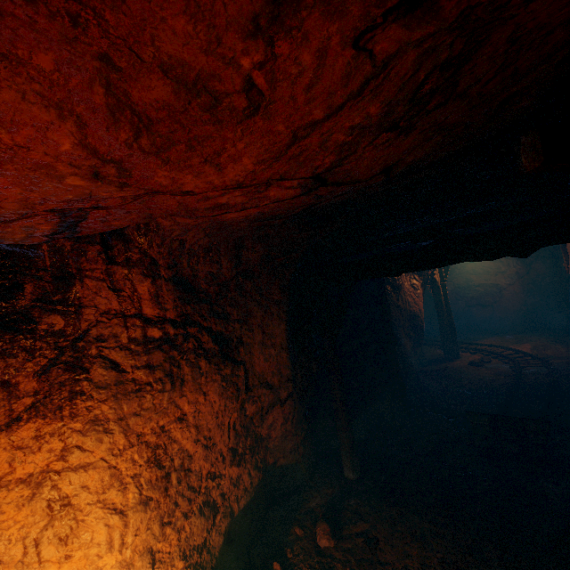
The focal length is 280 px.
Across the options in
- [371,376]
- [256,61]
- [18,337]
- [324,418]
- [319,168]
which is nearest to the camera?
[256,61]

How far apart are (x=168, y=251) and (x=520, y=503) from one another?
20.1ft

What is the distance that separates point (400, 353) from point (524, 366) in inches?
168

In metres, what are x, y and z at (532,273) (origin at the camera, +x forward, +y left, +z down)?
(13.21, -11.46, -0.52)

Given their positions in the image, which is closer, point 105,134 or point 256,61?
point 256,61

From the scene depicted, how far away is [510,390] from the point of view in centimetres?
741

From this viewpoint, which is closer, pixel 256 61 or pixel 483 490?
pixel 256 61

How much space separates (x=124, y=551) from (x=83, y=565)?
0.34 meters

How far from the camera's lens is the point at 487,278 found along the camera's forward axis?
559 inches

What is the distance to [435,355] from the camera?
12.1m

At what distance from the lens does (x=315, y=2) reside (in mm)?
783

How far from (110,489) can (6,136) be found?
3.25m

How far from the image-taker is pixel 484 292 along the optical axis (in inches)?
569

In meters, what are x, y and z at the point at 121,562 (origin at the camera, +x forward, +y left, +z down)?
(2.84, 1.63, 2.76)

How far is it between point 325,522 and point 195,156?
5240 millimetres

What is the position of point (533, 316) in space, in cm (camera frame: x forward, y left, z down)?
(1324, -1157, 147)

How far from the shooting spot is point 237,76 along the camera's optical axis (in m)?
1.02

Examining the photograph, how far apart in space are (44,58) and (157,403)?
3312mm

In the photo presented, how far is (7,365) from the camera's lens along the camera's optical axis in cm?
268

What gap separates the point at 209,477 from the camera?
393 centimetres

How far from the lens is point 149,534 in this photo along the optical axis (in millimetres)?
3104

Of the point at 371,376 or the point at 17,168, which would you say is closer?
the point at 17,168

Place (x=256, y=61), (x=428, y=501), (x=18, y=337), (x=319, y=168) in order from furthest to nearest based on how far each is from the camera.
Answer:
(x=428, y=501), (x=18, y=337), (x=319, y=168), (x=256, y=61)
